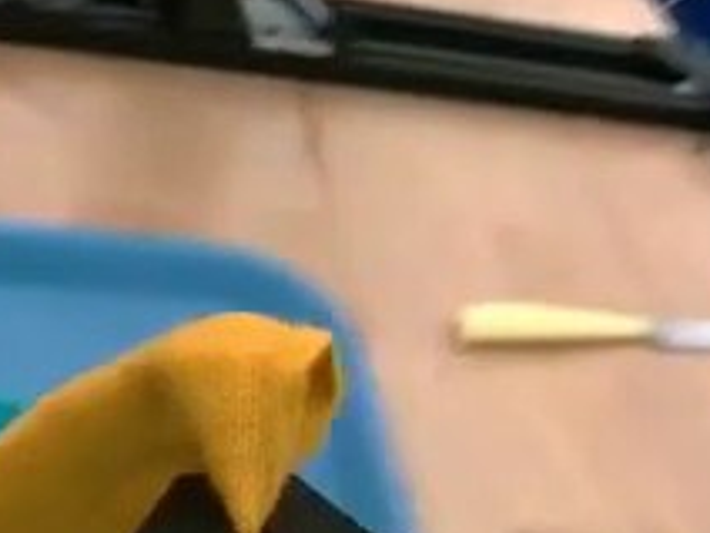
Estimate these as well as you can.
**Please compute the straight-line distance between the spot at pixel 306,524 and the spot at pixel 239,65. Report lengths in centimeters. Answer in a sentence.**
They're about 58.2cm apart.

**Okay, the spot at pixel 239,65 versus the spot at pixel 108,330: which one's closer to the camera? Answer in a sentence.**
The spot at pixel 108,330 is the nearer one.

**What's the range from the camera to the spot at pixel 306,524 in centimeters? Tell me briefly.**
About 9.1cm.

